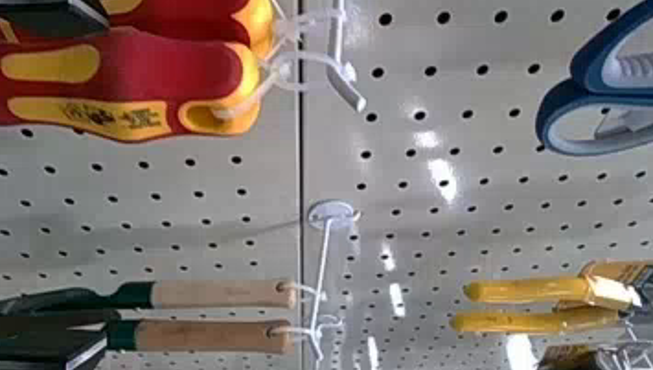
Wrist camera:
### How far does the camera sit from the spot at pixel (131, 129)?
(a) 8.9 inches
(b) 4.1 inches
(b) 4.1 inches

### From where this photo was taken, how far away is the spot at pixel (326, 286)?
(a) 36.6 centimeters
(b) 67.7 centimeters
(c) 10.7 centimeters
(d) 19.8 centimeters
(a) 36.6 centimeters

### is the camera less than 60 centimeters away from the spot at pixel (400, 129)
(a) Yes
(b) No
(a) Yes

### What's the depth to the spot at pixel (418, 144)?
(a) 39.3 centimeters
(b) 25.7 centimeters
(b) 25.7 centimeters

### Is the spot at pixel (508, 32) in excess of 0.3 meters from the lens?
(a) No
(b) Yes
(a) No

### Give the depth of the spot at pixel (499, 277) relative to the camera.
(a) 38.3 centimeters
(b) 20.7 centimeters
(a) 38.3 centimeters

